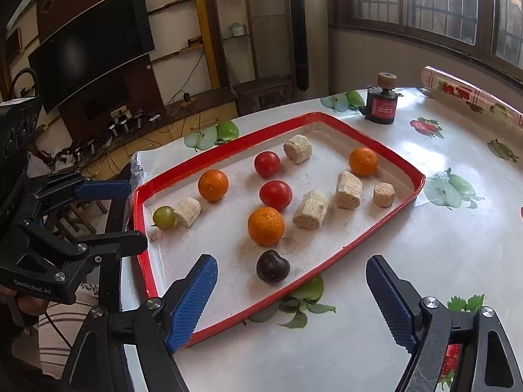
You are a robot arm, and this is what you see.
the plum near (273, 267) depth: 17.2 centimetres
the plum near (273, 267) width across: 2.8 centimetres
